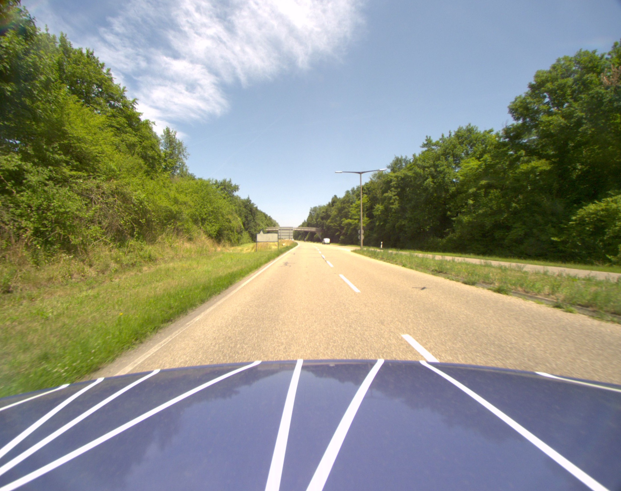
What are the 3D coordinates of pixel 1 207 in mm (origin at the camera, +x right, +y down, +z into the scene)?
(-9064, -1108, 6567)

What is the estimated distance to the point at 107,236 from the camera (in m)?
10.1

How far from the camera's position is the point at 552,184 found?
2039cm

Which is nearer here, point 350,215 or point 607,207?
point 607,207

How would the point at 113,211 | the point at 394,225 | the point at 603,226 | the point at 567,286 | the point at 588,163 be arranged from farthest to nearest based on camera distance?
1. the point at 394,225
2. the point at 588,163
3. the point at 603,226
4. the point at 113,211
5. the point at 567,286

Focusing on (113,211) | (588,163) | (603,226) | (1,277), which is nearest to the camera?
(1,277)

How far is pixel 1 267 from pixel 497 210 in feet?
117

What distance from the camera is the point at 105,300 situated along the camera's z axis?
22.1ft

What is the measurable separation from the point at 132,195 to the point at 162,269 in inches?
175

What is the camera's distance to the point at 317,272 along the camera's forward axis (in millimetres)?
11683

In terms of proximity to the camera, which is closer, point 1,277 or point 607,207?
point 1,277

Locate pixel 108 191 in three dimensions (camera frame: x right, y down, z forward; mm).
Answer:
(-9029, -2423, 10206)

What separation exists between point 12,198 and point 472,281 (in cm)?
1559

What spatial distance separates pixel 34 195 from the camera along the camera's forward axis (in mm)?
7399

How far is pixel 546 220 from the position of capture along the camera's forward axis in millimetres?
18831

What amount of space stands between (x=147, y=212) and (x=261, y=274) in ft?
27.4

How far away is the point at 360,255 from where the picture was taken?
22.5 metres

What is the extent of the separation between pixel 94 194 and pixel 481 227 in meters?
32.2

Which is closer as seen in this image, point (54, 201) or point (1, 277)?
point (1, 277)

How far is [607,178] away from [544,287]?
2224 centimetres

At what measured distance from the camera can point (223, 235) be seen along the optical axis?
27780 millimetres

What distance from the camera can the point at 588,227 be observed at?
1545 centimetres

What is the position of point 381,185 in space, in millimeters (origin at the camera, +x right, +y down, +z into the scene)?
(14289, -12317, 49177)
